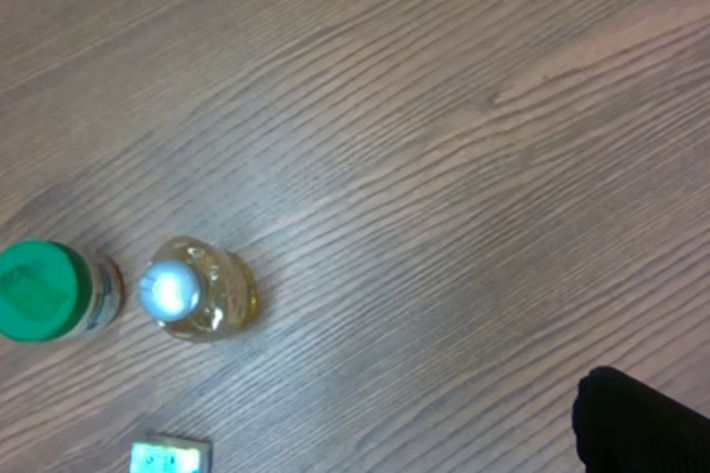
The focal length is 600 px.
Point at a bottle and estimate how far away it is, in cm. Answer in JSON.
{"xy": [49, 290], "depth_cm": 38.7}
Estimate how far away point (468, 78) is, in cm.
48.0
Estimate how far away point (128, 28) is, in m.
0.513
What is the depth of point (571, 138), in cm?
46.4
